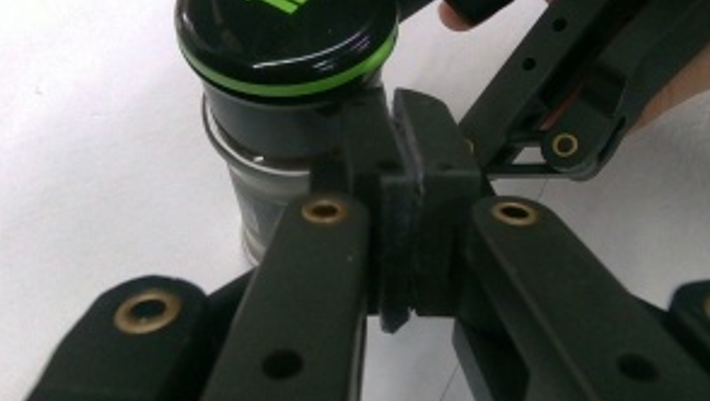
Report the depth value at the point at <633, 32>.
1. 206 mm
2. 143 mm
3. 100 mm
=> 3. 100 mm
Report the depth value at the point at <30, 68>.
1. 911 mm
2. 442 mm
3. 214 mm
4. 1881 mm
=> 3. 214 mm
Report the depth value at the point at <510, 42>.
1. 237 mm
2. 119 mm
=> 1. 237 mm
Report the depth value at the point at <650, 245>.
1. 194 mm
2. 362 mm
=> 1. 194 mm
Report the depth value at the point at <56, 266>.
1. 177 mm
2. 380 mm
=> 1. 177 mm
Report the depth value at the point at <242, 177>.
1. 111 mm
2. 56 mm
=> 1. 111 mm
